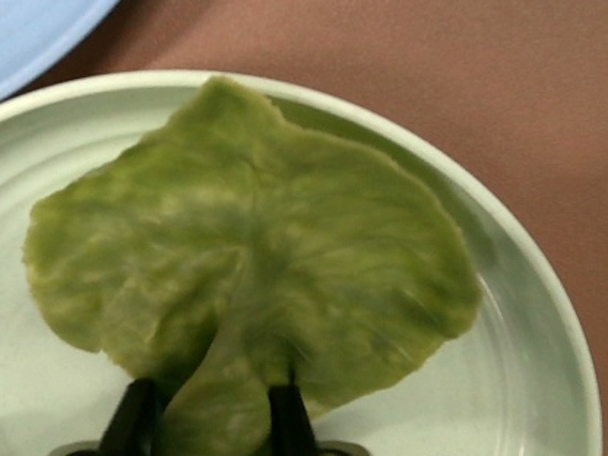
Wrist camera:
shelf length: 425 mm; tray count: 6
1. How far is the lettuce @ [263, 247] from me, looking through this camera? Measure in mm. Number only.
122
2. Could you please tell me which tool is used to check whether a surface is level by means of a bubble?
A spirit level
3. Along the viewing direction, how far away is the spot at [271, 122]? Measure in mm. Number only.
111
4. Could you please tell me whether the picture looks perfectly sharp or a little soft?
The picture looks a little soft, with fine detail slightly blurred.
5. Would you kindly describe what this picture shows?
A green lettuce leaf lies on a pale green plate on a brown surface, with dark gripper fingers at the bottom edge and part of a blue object in the top left corner.
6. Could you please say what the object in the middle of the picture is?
It is a green leaf that looks like lettuce.
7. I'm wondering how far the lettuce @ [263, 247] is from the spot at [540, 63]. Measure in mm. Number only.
81
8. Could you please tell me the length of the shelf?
425 mm
